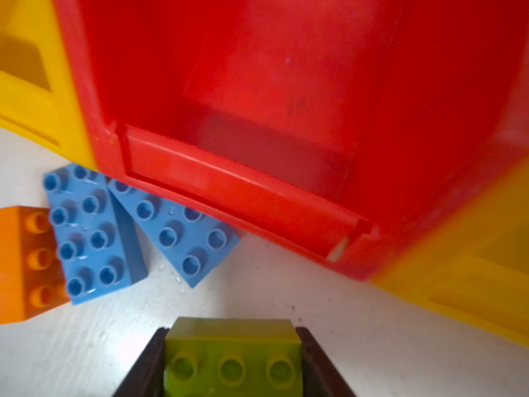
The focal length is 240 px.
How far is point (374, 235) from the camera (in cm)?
7.9
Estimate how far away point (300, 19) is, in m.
0.135
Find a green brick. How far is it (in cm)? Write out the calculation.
Position in the image: (234, 370)
Opposite edges: (165, 369), (301, 369)
Size in the image = 301 - 165 = 136 px
Physical size: about 4.1 cm
Depth = focal length * physical size / size in the image = 240 * 4.1 / 136 = 7.2 cm
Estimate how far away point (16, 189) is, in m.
0.141
